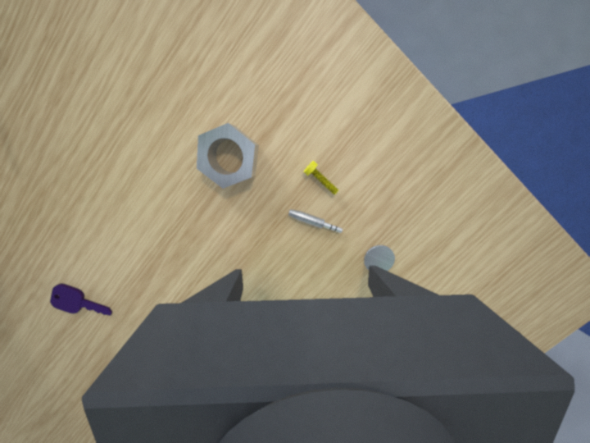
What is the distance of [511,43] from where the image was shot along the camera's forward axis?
45.8 cm

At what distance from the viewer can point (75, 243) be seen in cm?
17.7

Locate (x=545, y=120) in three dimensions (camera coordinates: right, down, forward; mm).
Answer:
(1027, -415, 1032)

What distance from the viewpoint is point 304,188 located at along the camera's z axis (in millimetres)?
167

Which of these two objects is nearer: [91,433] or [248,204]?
[248,204]

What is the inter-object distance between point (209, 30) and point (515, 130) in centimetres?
134.3

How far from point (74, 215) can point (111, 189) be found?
0.109ft

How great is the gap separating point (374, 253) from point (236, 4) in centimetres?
17.1

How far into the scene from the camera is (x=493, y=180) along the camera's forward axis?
0.166m

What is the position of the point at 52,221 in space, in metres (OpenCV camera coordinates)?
(-0.166, 0.000, 0.172)

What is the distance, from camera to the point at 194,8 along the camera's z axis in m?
0.139

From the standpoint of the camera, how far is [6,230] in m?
0.174

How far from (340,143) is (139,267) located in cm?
16.5

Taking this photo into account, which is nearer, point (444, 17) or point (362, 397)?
point (362, 397)

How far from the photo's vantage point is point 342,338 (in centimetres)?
7.9

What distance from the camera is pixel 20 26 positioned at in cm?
14.1

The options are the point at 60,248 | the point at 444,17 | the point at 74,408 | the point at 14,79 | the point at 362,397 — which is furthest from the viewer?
the point at 444,17

